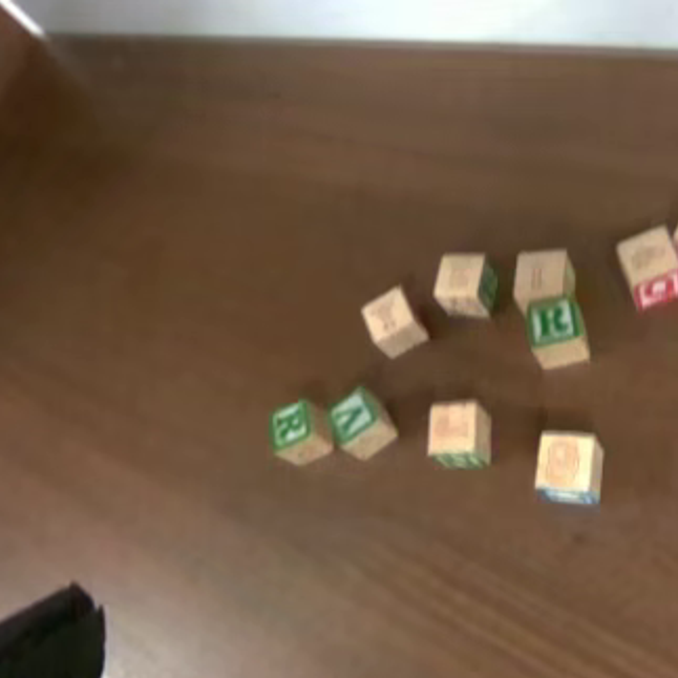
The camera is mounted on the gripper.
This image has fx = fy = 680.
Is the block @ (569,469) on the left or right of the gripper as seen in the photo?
right
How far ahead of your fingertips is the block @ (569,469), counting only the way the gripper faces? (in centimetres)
23.8 centimetres
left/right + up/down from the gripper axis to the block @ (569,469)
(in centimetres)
right by 7.5 centimetres, down by 12.5 centimetres
